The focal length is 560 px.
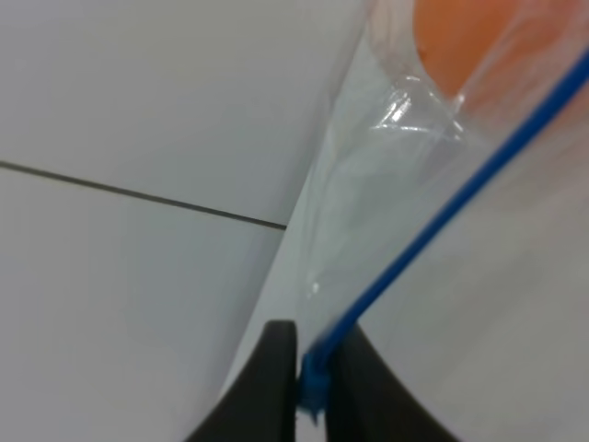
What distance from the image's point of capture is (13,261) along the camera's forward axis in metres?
0.32

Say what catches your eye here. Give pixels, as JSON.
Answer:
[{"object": "blue strip", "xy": [311, 374]}]

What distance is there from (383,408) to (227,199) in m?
0.27

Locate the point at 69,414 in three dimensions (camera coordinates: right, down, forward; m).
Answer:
(-0.143, 0.119, 0.351)

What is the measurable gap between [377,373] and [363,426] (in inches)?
0.64

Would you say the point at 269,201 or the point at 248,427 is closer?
the point at 248,427

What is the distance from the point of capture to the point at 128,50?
0.31 m

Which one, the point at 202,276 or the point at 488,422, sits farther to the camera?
the point at 202,276

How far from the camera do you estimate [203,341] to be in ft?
1.20

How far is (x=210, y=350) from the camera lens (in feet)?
1.21

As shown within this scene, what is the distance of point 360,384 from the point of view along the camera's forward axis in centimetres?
9.3

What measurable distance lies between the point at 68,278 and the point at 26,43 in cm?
13.2

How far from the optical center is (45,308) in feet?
1.09

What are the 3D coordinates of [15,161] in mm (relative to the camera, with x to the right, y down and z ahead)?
(-156, -34, 308)

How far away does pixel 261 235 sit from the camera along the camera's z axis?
14.25 inches

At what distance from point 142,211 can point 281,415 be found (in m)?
0.27

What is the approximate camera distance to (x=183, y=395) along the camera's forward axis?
371mm

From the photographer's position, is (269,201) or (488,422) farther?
(269,201)
